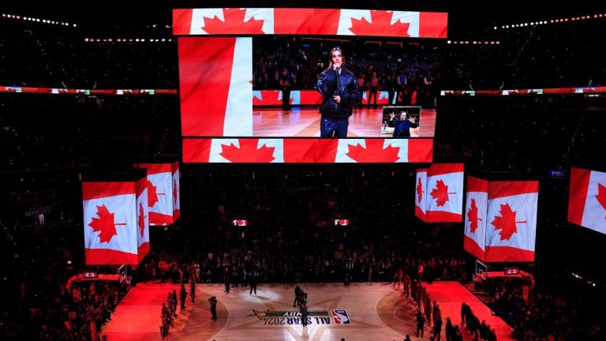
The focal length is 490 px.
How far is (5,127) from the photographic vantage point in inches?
1003

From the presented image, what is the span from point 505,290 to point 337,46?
46.0ft

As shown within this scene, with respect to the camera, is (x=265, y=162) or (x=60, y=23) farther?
(x=60, y=23)

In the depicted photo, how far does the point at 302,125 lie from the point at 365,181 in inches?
673

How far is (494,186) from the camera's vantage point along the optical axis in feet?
50.4

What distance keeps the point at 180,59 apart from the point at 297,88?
10.2ft

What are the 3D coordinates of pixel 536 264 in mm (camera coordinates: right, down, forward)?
(11401, 4595, 23844)

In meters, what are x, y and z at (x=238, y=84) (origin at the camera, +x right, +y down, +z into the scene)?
(-1.64, -2.20, 12.48)

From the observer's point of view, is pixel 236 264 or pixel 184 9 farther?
pixel 236 264

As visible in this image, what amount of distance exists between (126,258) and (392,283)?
44.8 feet

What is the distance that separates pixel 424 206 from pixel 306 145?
322 inches

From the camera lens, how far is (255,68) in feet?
41.1

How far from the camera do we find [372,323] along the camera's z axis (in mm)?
19031

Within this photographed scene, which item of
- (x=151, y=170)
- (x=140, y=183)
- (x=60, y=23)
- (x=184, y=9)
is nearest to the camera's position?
(x=184, y=9)

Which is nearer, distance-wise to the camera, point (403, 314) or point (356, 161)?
point (356, 161)

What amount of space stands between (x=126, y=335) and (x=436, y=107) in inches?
529

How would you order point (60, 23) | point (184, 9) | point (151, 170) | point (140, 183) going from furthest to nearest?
point (60, 23), point (151, 170), point (140, 183), point (184, 9)

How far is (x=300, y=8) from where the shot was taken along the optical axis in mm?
12227

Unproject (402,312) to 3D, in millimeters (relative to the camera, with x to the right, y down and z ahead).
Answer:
(4114, 5884, 20328)

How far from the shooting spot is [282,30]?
12.3 m

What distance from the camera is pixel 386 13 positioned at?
12.5 m

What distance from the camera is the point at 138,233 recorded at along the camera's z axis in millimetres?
14859

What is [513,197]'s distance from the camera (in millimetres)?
15375
